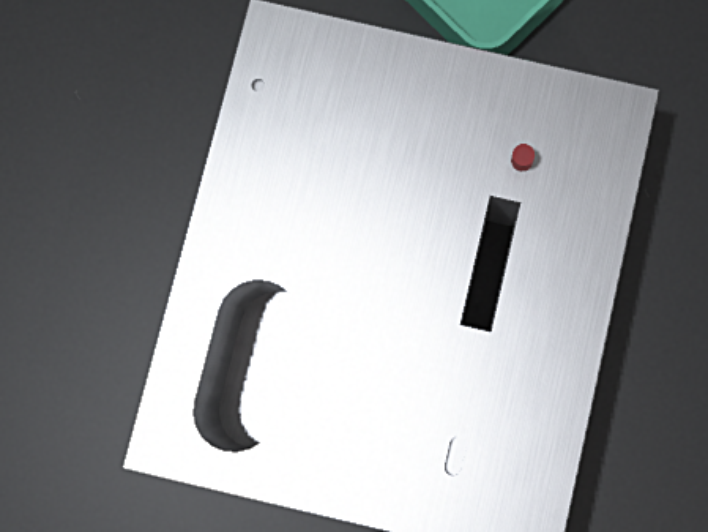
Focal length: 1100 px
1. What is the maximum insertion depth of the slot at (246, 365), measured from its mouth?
Approx. 50 mm
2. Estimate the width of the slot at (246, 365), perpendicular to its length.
Approx. 35 mm
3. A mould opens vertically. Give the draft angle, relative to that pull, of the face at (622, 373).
Approx. 90 degrees
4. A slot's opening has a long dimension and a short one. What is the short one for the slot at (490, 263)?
Approx. 13 mm
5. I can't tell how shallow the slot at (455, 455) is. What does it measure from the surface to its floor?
Approx. 4 mm
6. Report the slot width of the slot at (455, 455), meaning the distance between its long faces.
Approx. 7 mm
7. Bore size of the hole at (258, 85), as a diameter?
Approx. 6 mm
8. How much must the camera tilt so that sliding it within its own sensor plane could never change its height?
Approx. 9 degrees
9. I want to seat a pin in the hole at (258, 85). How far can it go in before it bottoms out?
Approx. 4 mm
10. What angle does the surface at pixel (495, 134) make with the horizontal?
Approx. 0 degrees
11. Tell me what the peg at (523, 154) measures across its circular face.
Approx. 9 mm
